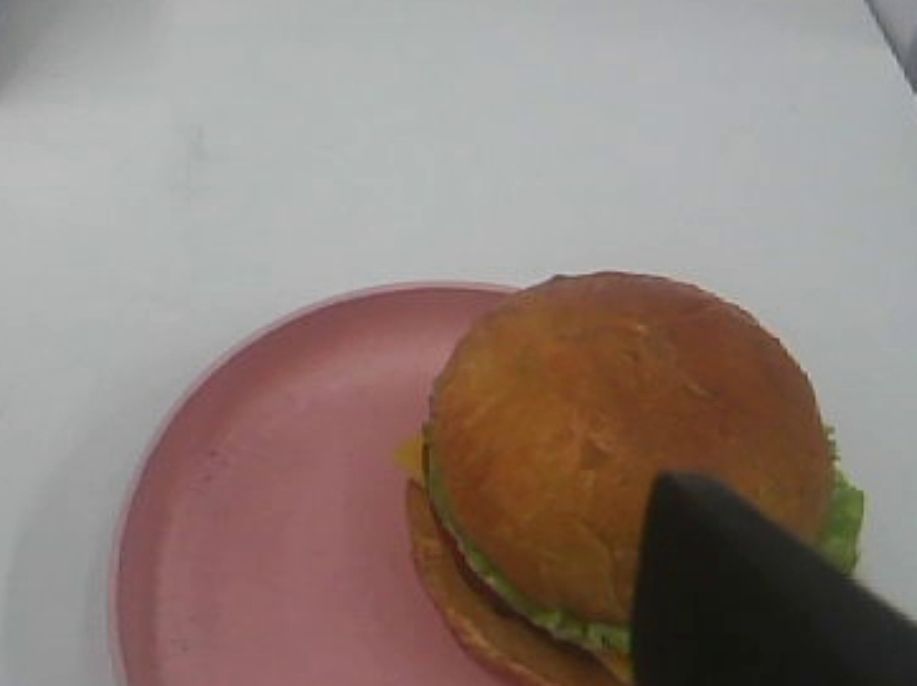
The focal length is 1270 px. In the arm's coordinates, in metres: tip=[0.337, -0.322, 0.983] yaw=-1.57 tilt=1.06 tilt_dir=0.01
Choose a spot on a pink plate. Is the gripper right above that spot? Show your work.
Pink plate: at (273, 600)
Going straight down, the gripper lands: below the image
Offset right in the image ≈ 0.003 m
Offset up in the image ≈ 0.098 m
Image right, in the arm's axes = (cos(yaw), sin(yaw)) = (cos(-1.57), sin(-1.57)) = (0.001, -1.000)
Image up, in the arm's axes = (-sin(yaw), cos(yaw)) = (1.000, 0.001)
Move = offset right × image right + offset up × image up = 0.003 × (0.001, -1.000) + 0.098 × (1.000, 0.001) = (0.098, -0.003) m
Target = tip + move = (0.337, -0.322) + (0.098, -0.003) = (0.435, -0.325) m
Length of the move = √(0.098² + (-0.003)²) = 0.098 m
Lined up (within 0.02 m)? 0.098 ≥ 0.02, so no
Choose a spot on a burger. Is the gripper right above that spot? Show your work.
Burger: at (615, 433)
Going straight down, the gripper lands: below the image
Offset right in the image ≈ 0.083 m
Offset up in the image ≈ 0.099 m
Image right, in the arm's axes = (cos(yaw), sin(yaw)) = (cos(-1.57), sin(-1.57)) = (0.001, -1.000)
Image up, in the arm's axes = (-sin(yaw), cos(yaw)) = (1.000, 0.001)
Move = offset right × image right + offset up × image up = 0.083 × (0.001, -1.000) + 0.099 × (1.000, 0.001) = (0.099, -0.083) m
Target = tip + move = (0.337, -0.322) + (0.099, -0.083) = (0.436, -0.405) m
Length of the move = √(0.099² + (-0.083)²) = 0.129 m
Lined up (within 0.02 m)? 0.129 ≥ 0.02, so no
